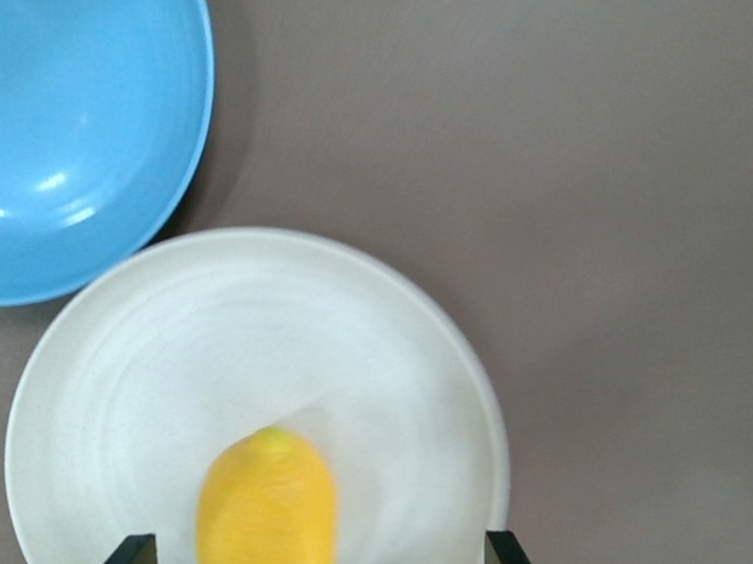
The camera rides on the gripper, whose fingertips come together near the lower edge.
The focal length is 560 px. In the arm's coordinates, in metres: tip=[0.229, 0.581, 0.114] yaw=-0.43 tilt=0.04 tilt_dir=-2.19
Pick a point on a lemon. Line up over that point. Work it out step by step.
Lemon: at (266, 501)
Spot straight below the gripper: (334, 436)
Gap right in the picture: about -0.025 m
Gap up in the picture: about -0.012 m
Picture right, in the arm's axes = (cos(yaw), sin(yaw)) = (cos(-0.43), sin(-0.43)) = (0.909, -0.417)
Picture up, in the arm's axes = (-sin(yaw), cos(yaw)) = (0.417, 0.909)
Move = gap right * picture right + gap up * picture up = -0.025 * (0.909, -0.417) + (-0.012) * (0.417, 0.909) = (-0.028, 0.000) m
New position = tip + move = (0.229, 0.581) + (-0.028, 0.000) = (0.201, 0.581) m
Length of the move = sqrt((-0.028)^2 + 0.000^2) = 0.028 m
Already lined up (within 0.02 m)? 0.028 >= 0.02, so no
